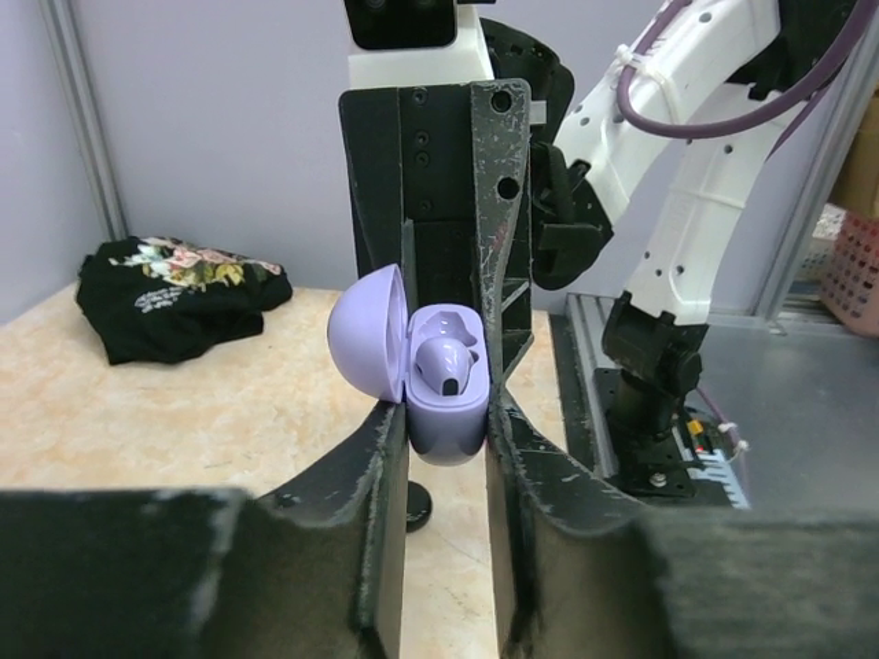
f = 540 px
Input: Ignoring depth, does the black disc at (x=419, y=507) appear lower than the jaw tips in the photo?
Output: Yes
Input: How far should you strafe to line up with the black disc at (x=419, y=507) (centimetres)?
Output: Left by 2.4 centimetres
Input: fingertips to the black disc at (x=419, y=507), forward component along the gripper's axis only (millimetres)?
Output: 94 millimetres
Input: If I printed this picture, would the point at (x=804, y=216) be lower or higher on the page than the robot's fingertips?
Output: Higher
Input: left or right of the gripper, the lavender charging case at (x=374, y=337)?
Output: Left
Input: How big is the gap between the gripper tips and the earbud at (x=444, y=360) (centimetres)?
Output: 2.6 centimetres
